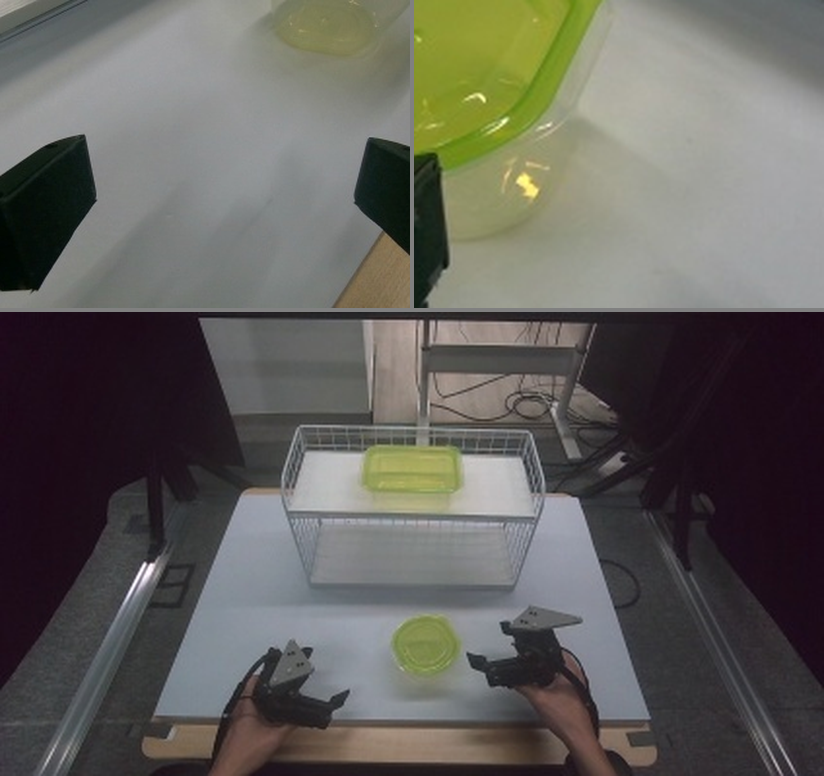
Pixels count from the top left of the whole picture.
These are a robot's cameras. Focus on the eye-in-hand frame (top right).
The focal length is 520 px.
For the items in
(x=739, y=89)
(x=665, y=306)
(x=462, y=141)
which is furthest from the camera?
(x=739, y=89)

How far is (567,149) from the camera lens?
195 mm

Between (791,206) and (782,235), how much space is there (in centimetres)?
1.1

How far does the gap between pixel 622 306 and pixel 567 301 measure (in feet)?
0.06

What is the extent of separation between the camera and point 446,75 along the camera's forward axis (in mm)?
155

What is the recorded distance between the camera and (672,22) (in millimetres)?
227

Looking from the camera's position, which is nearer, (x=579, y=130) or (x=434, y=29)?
(x=434, y=29)

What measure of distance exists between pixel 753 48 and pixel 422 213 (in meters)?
0.17

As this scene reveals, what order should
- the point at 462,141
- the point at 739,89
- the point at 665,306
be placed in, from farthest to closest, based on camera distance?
the point at 739,89, the point at 665,306, the point at 462,141

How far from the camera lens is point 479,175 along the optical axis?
0.19 meters

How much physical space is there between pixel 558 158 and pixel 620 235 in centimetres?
4.0

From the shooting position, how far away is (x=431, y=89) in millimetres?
153

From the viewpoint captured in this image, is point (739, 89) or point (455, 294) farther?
point (739, 89)

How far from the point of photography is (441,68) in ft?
0.52

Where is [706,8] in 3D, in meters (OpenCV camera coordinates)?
(0.039, -0.065, 0.230)

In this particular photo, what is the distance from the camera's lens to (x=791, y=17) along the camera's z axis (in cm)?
22.1

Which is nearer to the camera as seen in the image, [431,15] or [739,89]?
[431,15]

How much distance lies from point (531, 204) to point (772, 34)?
0.12 meters

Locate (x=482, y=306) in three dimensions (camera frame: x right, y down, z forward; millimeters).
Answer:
(-43, 48, 164)

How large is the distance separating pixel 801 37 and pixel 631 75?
72mm

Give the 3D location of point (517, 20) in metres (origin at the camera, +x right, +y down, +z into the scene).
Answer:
(-0.032, -0.042, 0.164)

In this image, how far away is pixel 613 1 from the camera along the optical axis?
0.24 meters

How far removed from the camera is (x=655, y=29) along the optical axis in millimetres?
226
